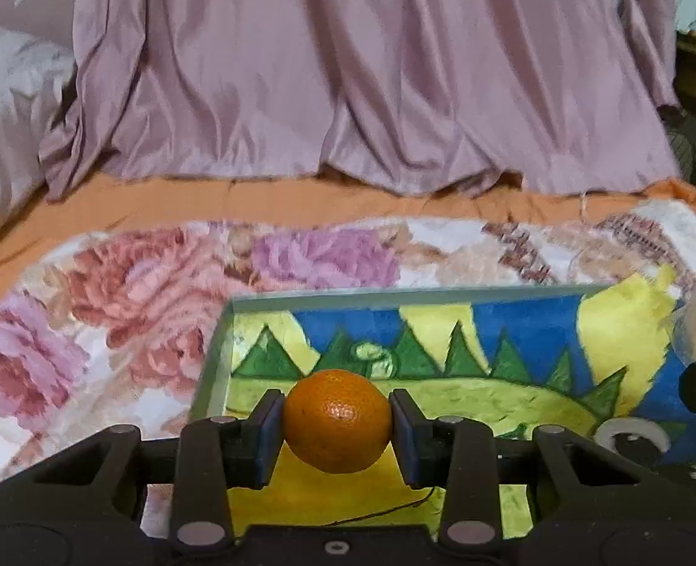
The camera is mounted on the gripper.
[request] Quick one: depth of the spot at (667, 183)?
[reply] Approximately 63.9 cm.
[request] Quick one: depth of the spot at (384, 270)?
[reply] Approximately 38.2 cm.
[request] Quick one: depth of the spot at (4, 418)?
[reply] Approximately 24.3 cm.
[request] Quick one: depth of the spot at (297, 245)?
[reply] Approximately 40.0 cm.
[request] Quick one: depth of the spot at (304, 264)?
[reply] Approximately 37.8 cm.
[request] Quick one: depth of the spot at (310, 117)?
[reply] Approximately 69.8 cm.
